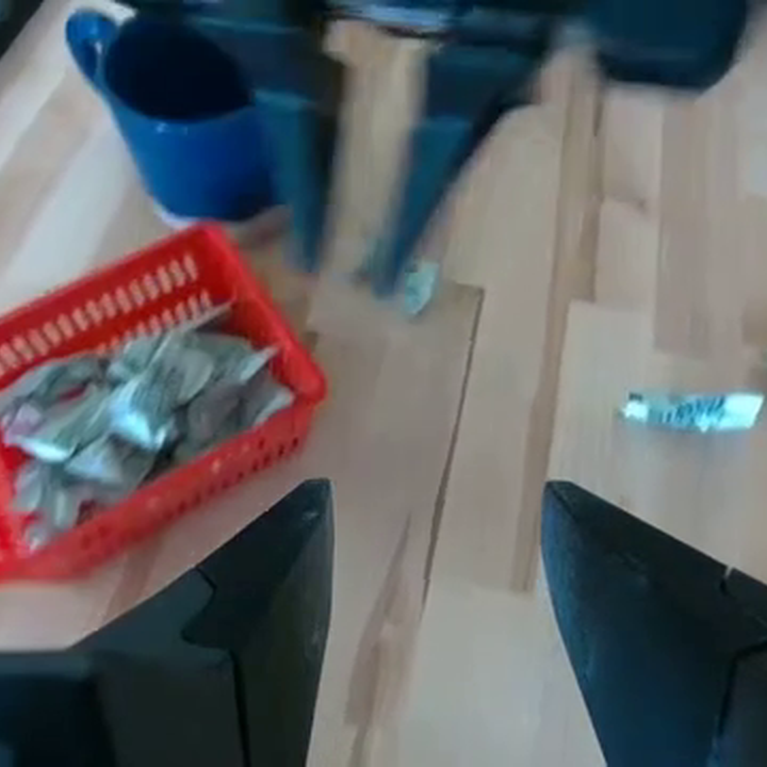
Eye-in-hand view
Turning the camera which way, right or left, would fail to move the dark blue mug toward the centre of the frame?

Right

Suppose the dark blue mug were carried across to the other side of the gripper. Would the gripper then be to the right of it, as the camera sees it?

No

